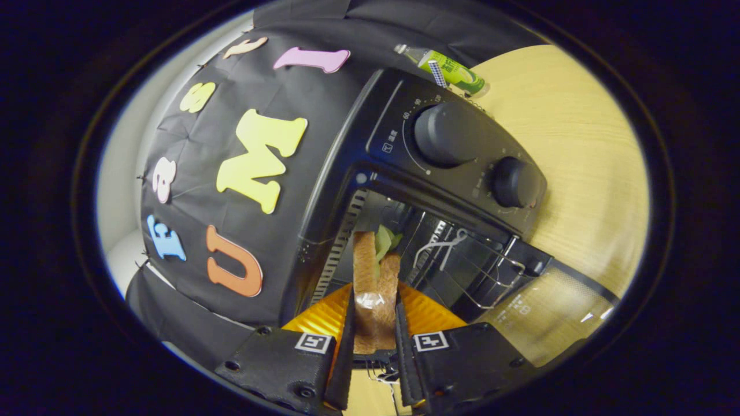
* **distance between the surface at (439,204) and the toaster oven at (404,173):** 28 millimetres
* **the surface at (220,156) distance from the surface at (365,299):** 800 millimetres
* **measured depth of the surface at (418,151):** 77 millimetres
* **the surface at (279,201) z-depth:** 548 millimetres
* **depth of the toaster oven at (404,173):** 80 millimetres
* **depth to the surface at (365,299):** 107 millimetres
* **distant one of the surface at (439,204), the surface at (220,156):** The surface at (220,156)
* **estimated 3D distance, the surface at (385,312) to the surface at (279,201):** 554 millimetres
